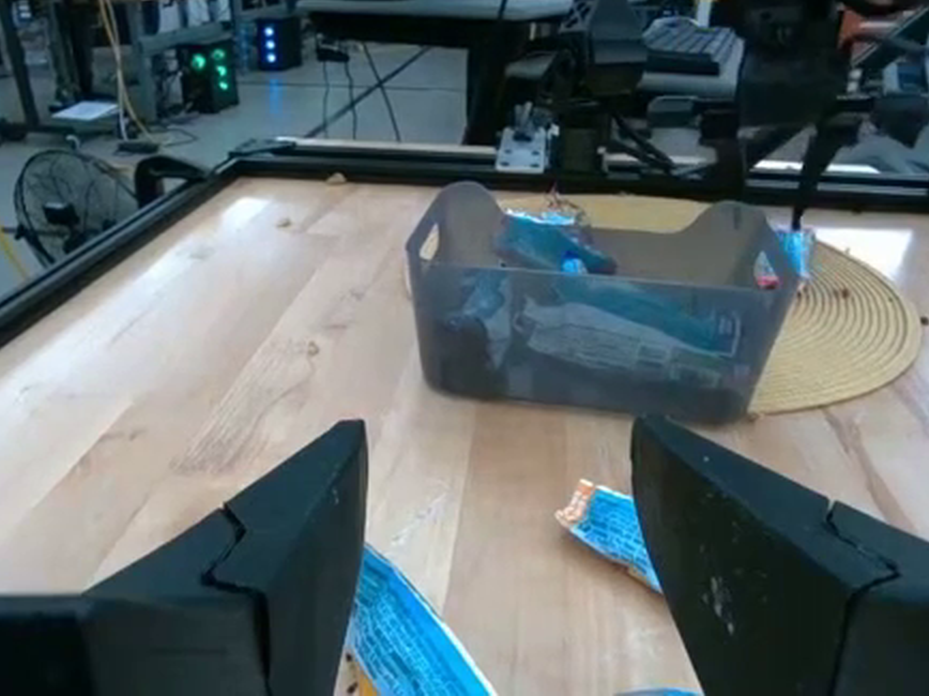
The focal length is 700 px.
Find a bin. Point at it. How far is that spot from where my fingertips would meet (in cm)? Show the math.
Where the fingertips would meet: pixel (493, 437), depth ≈ 11.0 cm
Bin: pixel (641, 341), depth ≈ 34.6 cm
Forward = object depth − fingertip depth = 34.6 − 11.0 = 23.6 cm
Right of the fingertips ≈ 9.6 cm
Down from the fingertips ≈ -0.6 cm
Distance = √(forward² + right² + down²) = √(23.6² + 9.6² + (-0.6)²) = 25.5 cm
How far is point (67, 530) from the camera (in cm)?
30.6
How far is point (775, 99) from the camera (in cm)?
45.3
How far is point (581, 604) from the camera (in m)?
0.272
